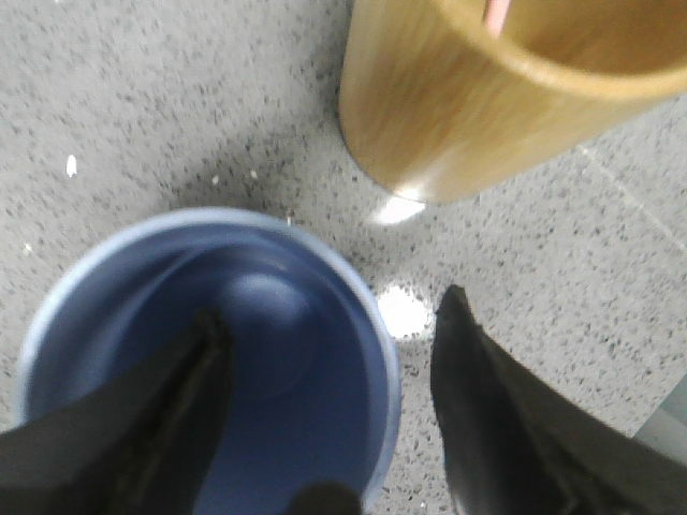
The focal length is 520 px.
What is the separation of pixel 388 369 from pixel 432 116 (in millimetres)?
59

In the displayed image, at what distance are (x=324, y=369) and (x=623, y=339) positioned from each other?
12.9 cm

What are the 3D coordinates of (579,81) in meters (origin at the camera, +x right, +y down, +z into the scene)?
(0.039, -0.026, 0.089)

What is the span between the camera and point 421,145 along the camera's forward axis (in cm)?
14.2

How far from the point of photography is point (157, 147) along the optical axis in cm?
21.3

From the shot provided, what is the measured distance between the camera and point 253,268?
0.610 feet

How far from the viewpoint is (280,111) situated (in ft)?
0.712

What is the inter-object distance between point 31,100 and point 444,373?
193mm

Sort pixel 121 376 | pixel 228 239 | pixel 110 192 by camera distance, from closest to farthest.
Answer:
pixel 121 376 < pixel 228 239 < pixel 110 192

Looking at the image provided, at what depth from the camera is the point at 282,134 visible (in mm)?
217

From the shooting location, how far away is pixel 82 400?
7.9cm

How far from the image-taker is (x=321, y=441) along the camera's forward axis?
15.4 centimetres

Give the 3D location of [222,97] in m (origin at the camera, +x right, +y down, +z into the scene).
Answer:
(-0.050, -0.056, 0.216)

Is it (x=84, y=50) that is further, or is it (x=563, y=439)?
(x=84, y=50)

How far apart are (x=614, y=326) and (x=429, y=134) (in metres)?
0.143

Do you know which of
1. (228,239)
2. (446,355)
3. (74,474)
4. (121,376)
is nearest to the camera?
(74,474)

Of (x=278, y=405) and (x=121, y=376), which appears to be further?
(x=278, y=405)

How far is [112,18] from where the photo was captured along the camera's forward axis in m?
0.215

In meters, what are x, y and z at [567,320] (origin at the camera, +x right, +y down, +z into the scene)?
(0.093, 0.036, 0.220)

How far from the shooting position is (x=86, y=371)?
0.417 ft

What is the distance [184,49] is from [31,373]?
0.150 m

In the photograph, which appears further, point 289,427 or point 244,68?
point 244,68

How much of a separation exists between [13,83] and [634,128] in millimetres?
257
